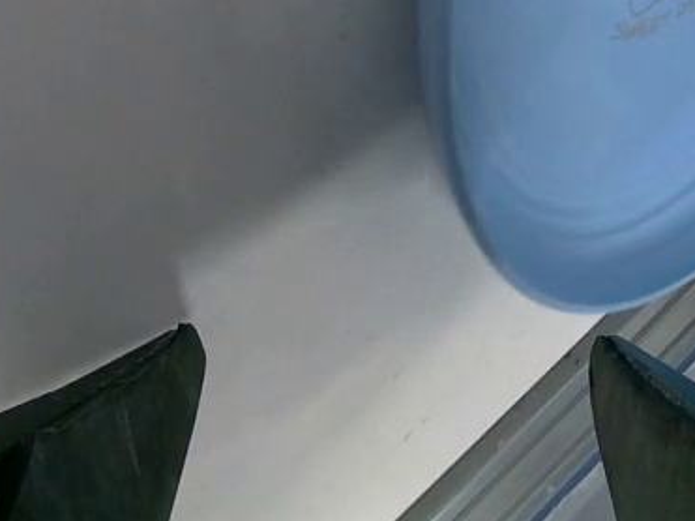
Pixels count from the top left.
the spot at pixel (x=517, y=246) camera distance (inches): 7.7
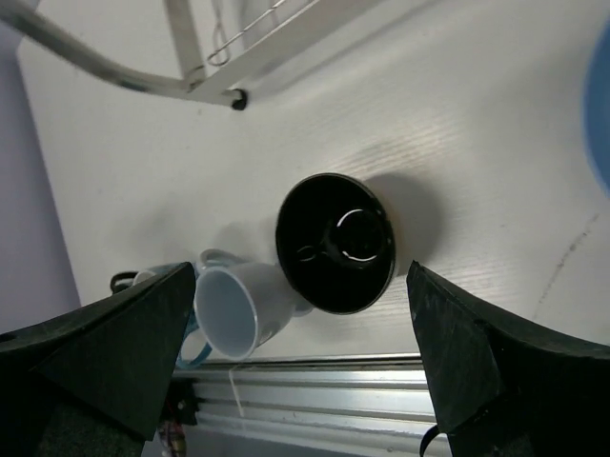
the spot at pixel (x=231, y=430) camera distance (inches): 20.2
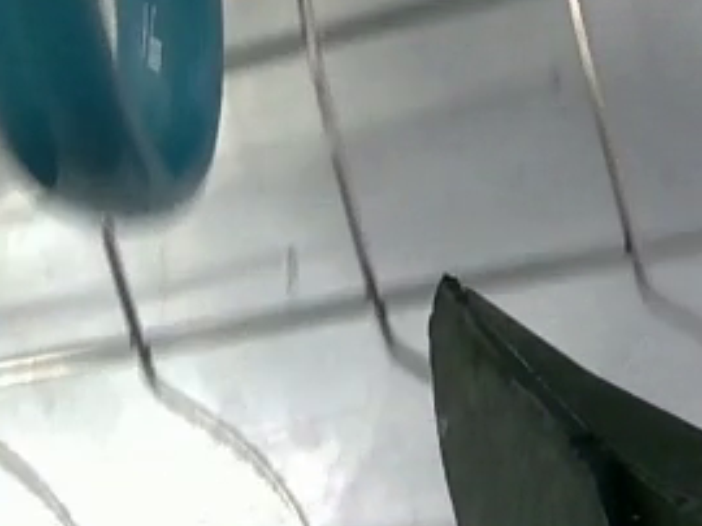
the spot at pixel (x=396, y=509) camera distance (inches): 8.4
